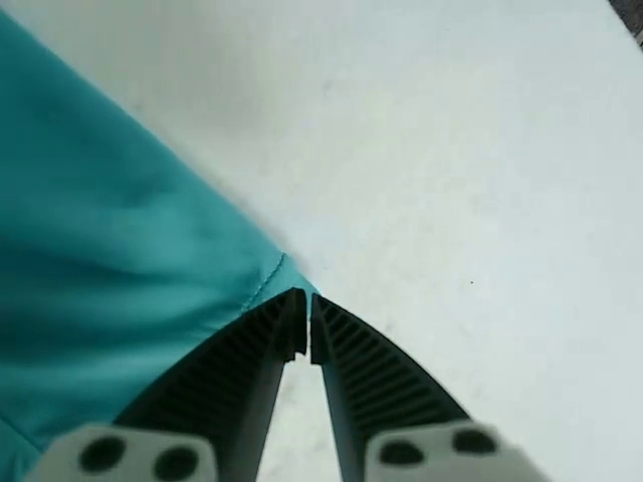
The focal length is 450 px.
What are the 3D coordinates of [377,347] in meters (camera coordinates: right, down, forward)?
(0.011, 0.025, 0.108)

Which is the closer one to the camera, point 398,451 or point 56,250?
point 398,451

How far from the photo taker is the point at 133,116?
189 mm

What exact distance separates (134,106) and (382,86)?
111 millimetres

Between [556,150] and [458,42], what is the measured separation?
78mm

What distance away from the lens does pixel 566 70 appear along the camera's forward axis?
0.798 feet

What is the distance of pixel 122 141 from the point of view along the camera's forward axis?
0.609 feet

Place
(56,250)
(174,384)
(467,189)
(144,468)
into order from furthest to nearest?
(467,189) → (56,250) → (174,384) → (144,468)

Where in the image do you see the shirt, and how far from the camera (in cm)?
(122, 261), 18.6 cm

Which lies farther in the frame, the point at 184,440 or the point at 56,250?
the point at 56,250

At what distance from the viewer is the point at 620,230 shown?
0.257 meters

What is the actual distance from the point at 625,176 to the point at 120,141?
0.858 ft

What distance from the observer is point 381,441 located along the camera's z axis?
2.97 inches

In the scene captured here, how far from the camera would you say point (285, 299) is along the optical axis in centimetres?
13.0

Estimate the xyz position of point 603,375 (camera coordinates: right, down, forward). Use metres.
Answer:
(0.155, 0.076, 0.258)

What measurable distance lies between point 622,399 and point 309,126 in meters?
0.236

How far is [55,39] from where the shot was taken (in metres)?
0.181

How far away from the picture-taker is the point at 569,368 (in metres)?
0.251
